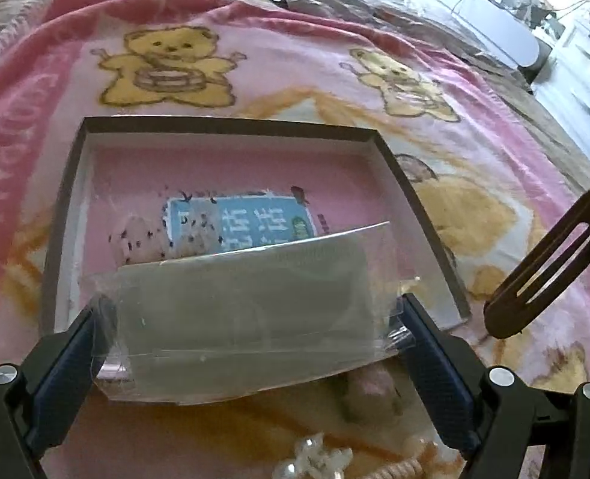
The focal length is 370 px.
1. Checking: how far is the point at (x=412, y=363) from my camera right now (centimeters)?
10.0 centimeters.
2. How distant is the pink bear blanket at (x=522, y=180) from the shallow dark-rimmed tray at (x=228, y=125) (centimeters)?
47.0 centimeters.
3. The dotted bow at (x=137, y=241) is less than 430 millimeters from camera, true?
Yep.
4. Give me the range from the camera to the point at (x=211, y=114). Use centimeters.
38.3 centimeters.
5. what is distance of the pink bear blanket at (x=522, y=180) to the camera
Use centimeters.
51.3 centimeters.
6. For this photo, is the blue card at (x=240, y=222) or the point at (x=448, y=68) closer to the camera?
The blue card at (x=240, y=222).
